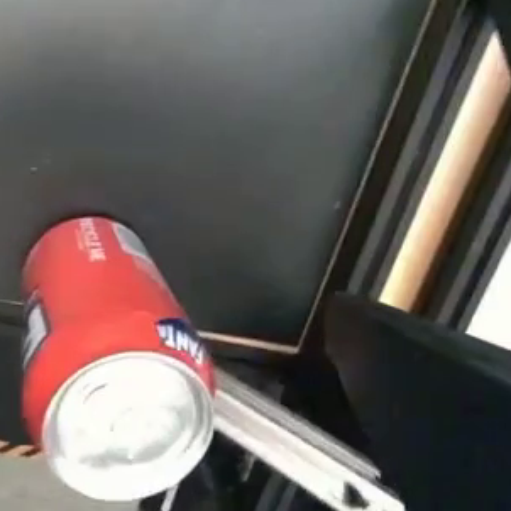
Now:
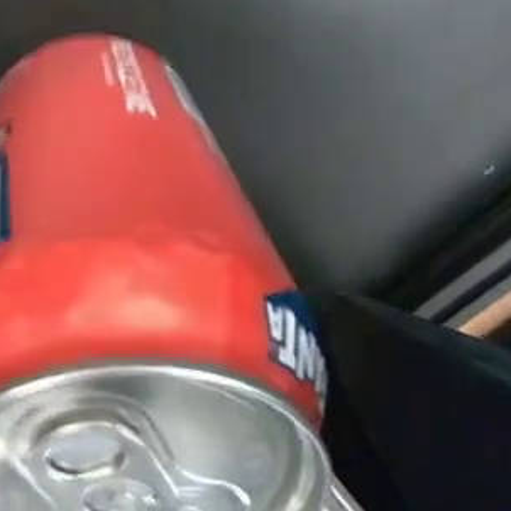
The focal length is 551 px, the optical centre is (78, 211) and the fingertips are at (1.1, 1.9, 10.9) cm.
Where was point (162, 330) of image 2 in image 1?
[120, 347]
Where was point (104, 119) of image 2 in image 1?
[80, 267]
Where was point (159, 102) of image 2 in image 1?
[108, 250]
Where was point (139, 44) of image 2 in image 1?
[97, 217]
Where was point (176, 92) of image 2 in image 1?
[120, 241]
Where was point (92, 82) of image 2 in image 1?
[74, 252]
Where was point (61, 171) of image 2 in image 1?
[67, 302]
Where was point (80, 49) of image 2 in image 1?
[63, 232]
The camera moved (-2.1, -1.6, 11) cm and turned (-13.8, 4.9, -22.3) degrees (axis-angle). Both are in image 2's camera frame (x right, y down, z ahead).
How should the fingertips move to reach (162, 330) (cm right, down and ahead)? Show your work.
Match in image 1: (120, 347)
Lens distortion: small
With the camera's turn undone = (120, 347) rotated by (13.8, -4.9, 22.3) degrees = (45, 211)
Parallax in y = 211 - 330 = -119 px
Pixels from centre = 211 - 211 = 0 px
Depth = (focal length * move down - pixels from centre * move ahead) / parallax = (551 * (-1.6) - 0 * 11) / (-119) = (-881.6 - 0) / (-119) = -881.6 / (-119) = 7.4 cm
Right of the camera = (x - centre x) * depth / focal length = (162 - 78) * 7.4 / 551 = 1.1 cm
Down from the camera = (y - centre y) * depth / focal length = (330 - 211) * 7.4 / 551 = 1.6 cm
From the fingertips = (right, down, depth) - fingertips = (1.1, 1.6, 7.4) - (1.1, 1.9, 10.9) = (0.0, -0.3, -3.5) cm
Would the fingertips close on that exact spot? maybe
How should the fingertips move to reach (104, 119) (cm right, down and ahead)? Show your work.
Match in image 1: (80, 267)
Lens distortion: small
With the camera's turn undone = (80, 267) rotated by (13.8, -4.9, 22.3) degrees = (38, 124)
Parallax in x = 38 - 104 = -66 px
Pixels from centre = 38 - 78 = -40 px
Depth = (focal length * move right - pixels from centre * move ahead) / parallax = (551 * (-2.1) - (-40) * 11) / (-66) = (-1157.1 - (-440)) / (-66) = -717.1 / (-66) = 10.9 cm
Right of the camera = (x - centre x) * depth / focal length = (104 - 78) * 10.9 / 551 = 0.5 cm
Down from the camera = (y - centre y) * depth / focal length = (119 - 211) * 10.9 / 551 = -1.8 cm
From the fingertips = (right, down, depth) - fingertips = (0.5, -1.8, 10.9) - (1.1, 1.9, 10.9) = (-0.6, -3.7, 0.0) cm
Would the fingertips close on that exact spot? no
